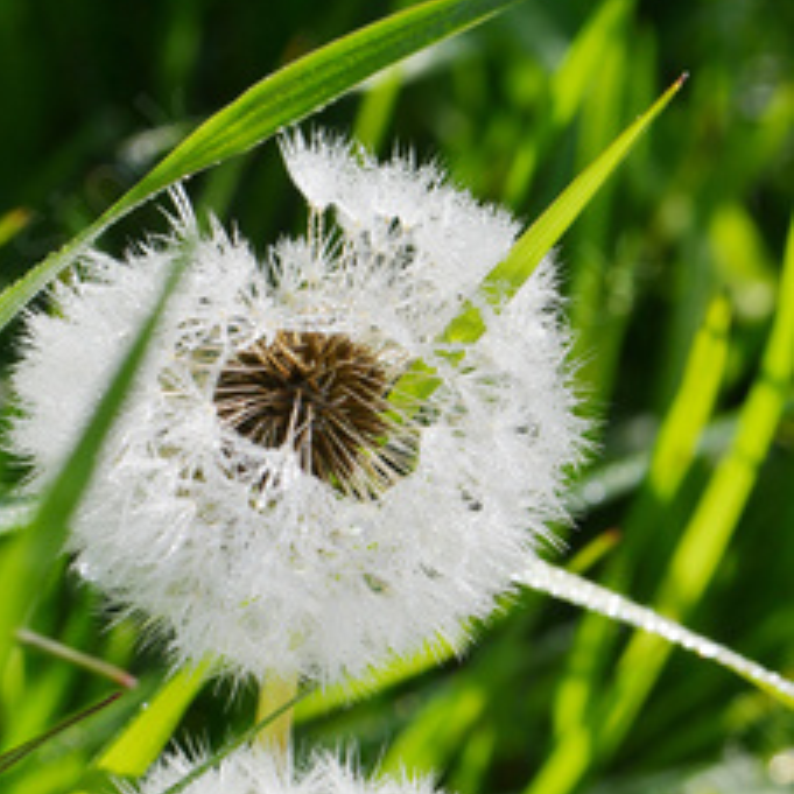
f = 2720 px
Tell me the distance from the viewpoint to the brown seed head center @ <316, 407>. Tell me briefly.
Roughly 21 cm.
